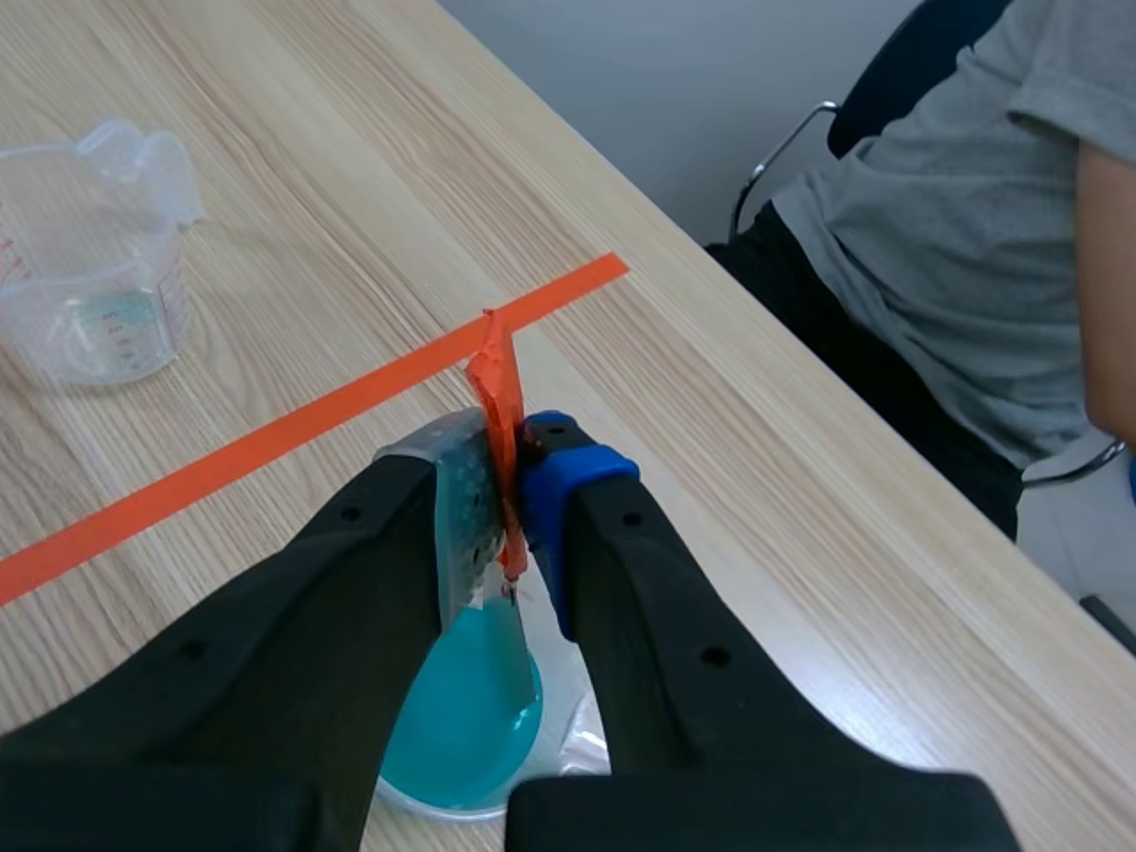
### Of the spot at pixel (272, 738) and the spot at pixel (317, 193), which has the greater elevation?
The spot at pixel (272, 738).

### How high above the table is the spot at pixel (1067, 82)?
About 13.5 cm.

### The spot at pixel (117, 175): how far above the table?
About 7.1 cm.

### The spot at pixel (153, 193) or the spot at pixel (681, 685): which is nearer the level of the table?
The spot at pixel (153, 193).

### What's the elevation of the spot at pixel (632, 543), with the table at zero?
About 26.4 cm.

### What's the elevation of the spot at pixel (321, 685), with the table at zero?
About 25.6 cm.

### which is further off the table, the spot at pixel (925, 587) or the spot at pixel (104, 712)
The spot at pixel (104, 712).

